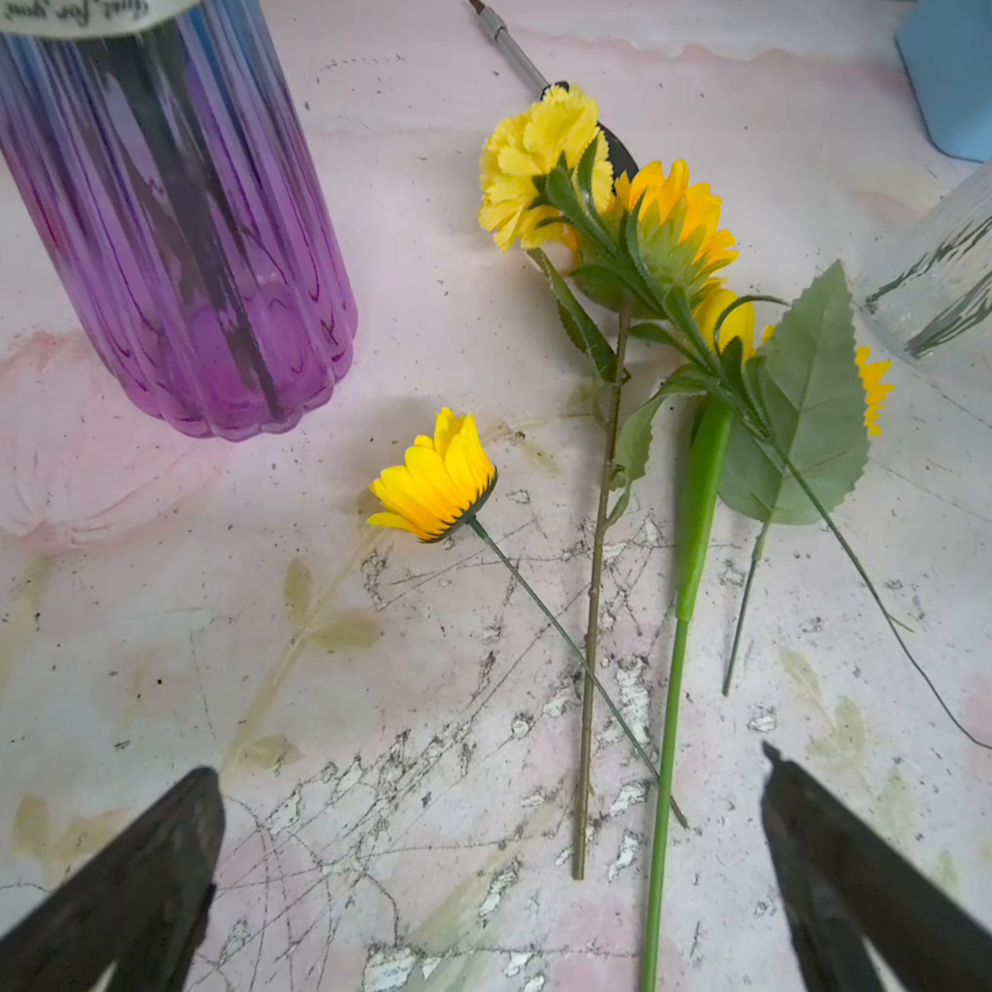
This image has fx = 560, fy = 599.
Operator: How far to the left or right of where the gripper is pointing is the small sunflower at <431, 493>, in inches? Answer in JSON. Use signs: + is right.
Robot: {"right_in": -0.9}
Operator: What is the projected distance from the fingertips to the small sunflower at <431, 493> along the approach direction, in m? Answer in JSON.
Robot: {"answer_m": 0.125}
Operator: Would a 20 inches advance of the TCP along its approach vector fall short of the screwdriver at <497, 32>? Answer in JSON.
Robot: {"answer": false}
